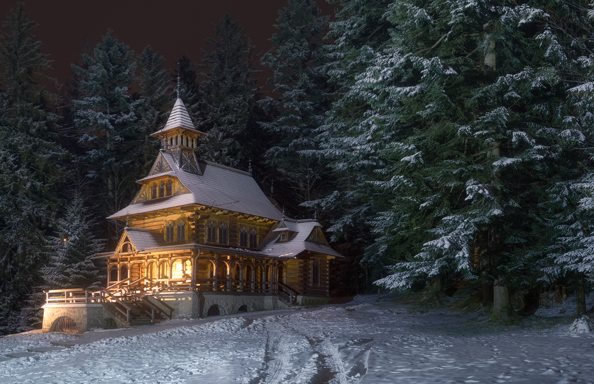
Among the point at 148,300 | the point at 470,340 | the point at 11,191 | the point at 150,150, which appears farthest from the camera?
the point at 150,150

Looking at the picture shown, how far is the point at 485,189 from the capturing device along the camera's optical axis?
59.4 ft

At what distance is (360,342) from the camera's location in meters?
16.7

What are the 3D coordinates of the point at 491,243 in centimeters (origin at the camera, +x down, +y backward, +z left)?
(165, -1973, -627)

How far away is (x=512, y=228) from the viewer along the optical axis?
19.8 metres

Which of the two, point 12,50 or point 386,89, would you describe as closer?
point 386,89

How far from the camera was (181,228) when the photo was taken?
36.0 meters

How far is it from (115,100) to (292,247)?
75.8 ft

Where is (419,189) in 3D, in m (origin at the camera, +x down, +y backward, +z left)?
(-0.08, -19.99, -4.03)

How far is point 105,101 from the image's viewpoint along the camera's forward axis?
51269 mm

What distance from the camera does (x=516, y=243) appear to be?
19.7m

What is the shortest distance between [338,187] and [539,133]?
30.0 metres

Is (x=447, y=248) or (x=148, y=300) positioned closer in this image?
(x=447, y=248)

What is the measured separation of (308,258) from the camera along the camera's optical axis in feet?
138

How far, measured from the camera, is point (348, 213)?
42586 millimetres

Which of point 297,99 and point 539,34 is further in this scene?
point 297,99

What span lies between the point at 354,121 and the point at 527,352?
66.4ft

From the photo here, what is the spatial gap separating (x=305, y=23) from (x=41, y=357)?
44.6 meters

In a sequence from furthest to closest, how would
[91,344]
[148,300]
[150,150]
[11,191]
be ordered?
[150,150] > [11,191] > [148,300] > [91,344]

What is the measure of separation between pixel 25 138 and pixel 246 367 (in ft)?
117

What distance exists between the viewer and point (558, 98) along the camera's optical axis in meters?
19.9

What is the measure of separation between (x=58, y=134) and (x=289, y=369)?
129 ft

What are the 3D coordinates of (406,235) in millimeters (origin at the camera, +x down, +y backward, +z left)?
(1555, -21974, -3939)
